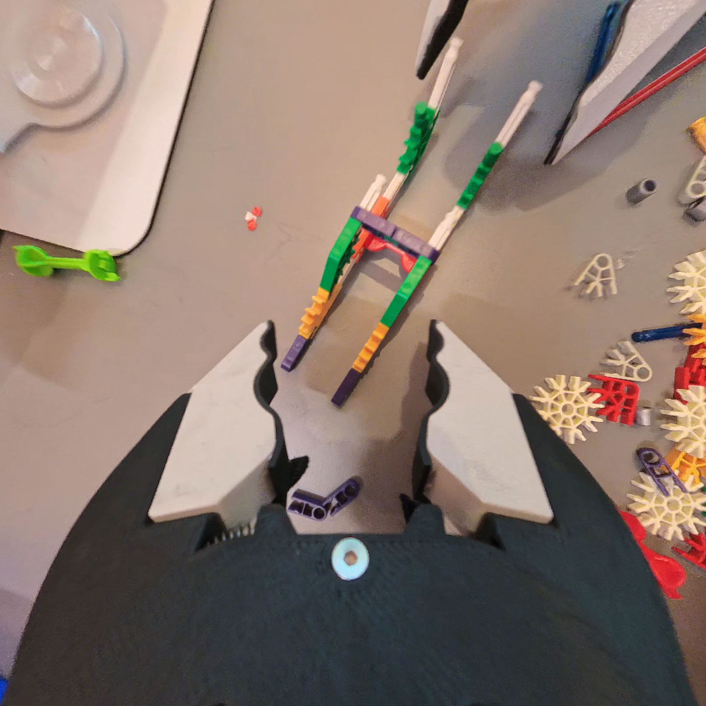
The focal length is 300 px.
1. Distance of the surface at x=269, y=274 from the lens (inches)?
Estimated at 7.3 inches.
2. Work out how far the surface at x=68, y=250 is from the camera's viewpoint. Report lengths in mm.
Looks like 197 millimetres.
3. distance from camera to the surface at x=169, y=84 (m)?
It's about 0.189 metres away.
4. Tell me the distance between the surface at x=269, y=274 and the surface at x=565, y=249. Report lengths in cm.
Roughly 17.6 centimetres in a straight line.
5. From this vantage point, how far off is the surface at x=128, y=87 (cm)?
I'd say 19.1 centimetres.
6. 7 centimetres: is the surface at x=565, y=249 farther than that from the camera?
Yes
